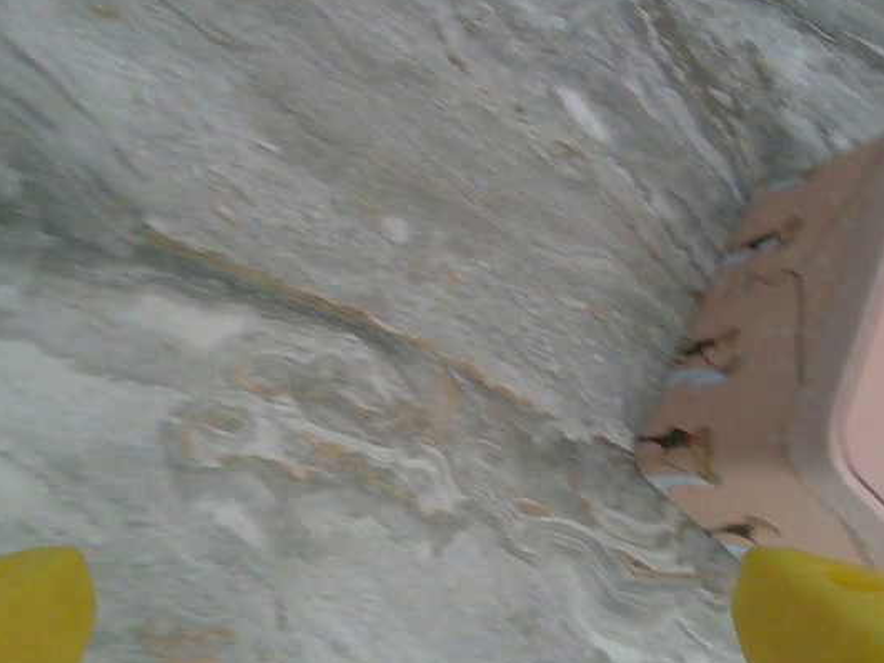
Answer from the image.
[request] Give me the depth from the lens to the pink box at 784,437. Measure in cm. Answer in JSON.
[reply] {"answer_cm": 20.4}
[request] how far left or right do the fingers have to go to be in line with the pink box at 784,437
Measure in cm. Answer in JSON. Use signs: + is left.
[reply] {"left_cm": -11.8}
